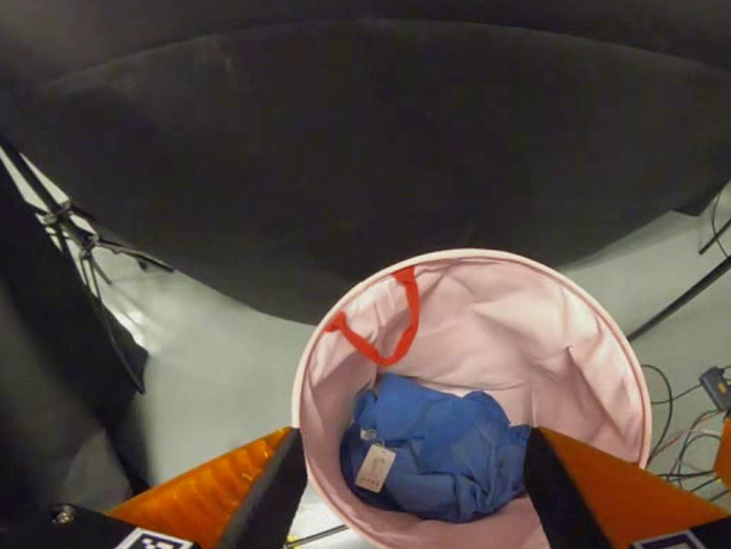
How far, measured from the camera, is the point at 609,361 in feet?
1.320

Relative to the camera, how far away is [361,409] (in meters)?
0.611

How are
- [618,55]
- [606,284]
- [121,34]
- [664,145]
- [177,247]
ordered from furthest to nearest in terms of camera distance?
[606,284] > [177,247] > [664,145] > [618,55] > [121,34]

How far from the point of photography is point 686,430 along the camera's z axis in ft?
2.640

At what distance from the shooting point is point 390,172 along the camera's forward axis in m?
0.584

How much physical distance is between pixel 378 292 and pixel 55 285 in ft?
1.696

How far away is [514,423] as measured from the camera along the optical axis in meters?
0.647

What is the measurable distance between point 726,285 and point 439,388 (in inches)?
36.78

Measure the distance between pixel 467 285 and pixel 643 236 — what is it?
77.5 centimetres

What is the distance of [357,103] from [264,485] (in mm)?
473

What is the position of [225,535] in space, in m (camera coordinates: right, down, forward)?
(-0.036, 0.071, 0.087)

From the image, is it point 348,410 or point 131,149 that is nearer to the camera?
point 131,149

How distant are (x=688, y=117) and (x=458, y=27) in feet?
1.157

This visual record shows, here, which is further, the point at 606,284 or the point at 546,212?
the point at 606,284

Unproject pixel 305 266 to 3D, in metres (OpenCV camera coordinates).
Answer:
(-0.101, -0.016, 0.743)

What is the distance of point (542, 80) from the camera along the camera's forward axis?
1.539 ft

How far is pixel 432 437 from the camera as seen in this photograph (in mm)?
609

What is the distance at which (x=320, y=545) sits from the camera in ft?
2.104

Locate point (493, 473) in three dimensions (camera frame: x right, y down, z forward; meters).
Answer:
(0.182, 0.341, 0.591)

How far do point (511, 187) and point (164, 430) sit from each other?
31.93 inches

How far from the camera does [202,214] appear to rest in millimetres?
603

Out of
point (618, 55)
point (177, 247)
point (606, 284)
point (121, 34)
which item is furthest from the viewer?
point (606, 284)

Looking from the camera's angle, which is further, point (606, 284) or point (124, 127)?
point (606, 284)
